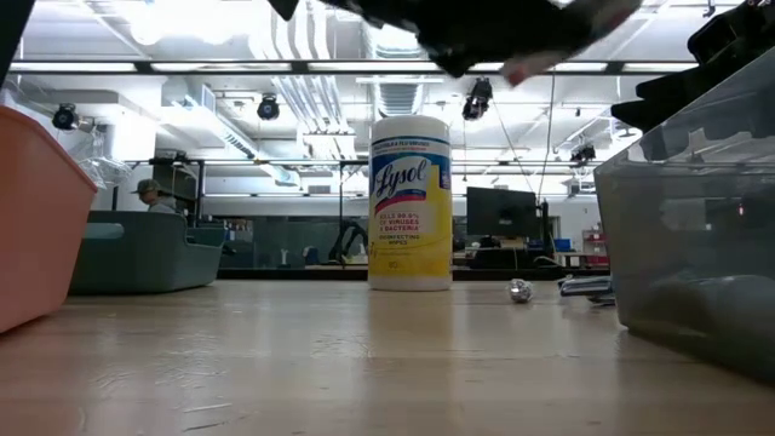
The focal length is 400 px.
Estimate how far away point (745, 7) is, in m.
0.35
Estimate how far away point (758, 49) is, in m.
0.35
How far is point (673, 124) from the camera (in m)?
0.39
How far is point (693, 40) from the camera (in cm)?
39.7
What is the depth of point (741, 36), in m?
0.35
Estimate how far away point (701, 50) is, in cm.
39.1
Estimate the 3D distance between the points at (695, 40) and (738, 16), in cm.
3.9
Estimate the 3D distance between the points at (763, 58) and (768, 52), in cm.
5.0
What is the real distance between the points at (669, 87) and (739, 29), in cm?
9.4
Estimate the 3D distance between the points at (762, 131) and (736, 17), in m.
0.11
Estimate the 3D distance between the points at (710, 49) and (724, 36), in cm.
1.8
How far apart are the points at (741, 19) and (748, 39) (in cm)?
1.8
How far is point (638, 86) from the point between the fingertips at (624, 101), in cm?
2.4
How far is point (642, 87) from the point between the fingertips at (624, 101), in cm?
2.4
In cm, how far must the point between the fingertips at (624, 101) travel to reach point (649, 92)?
2.7
